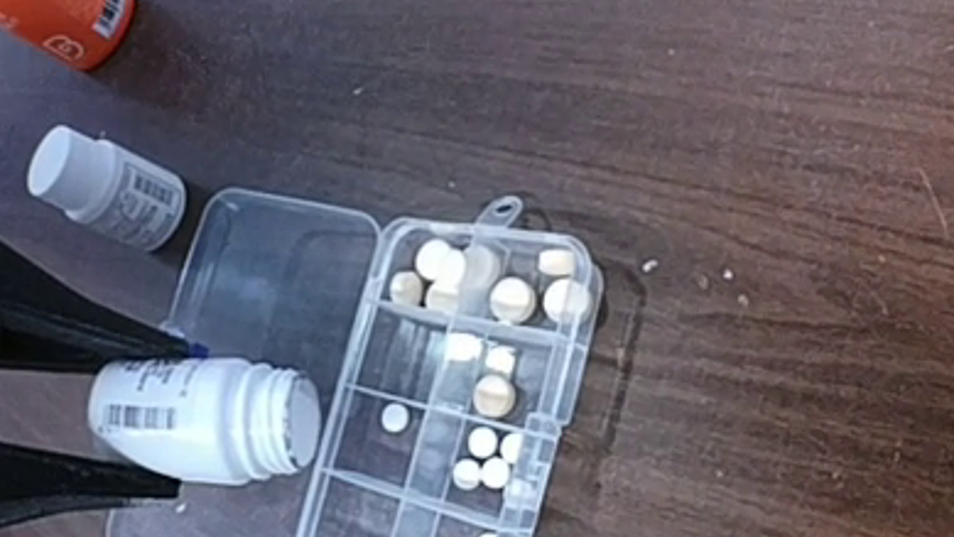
Query: Does the small white bottle at pixel (116, 192) measure more than 0.08 m in width?
Result: no
Query: Someone wants to drag the pill at pixel (513, 302) to the small white bottle at pixel (116, 192). Do they drag it right or left in the picture?
Result: left
Query: Judging by the image, which way, down or up, should the small white bottle at pixel (116, 192) go to reach the pill at pixel (513, 302)?
Result: down
